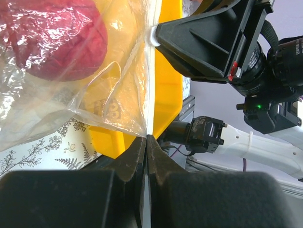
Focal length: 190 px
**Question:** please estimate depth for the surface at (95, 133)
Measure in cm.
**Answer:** Looks like 25.7 centimetres.

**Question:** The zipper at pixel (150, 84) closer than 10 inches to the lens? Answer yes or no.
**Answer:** yes

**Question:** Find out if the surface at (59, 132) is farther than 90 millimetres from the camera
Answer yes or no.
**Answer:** yes

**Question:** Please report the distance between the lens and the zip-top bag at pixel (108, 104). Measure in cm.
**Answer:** It's about 15.4 centimetres away.

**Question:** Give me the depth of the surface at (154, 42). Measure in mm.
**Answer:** The camera is 155 millimetres from the surface at (154, 42).

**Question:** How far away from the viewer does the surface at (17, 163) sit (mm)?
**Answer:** The camera is 184 millimetres from the surface at (17, 163).

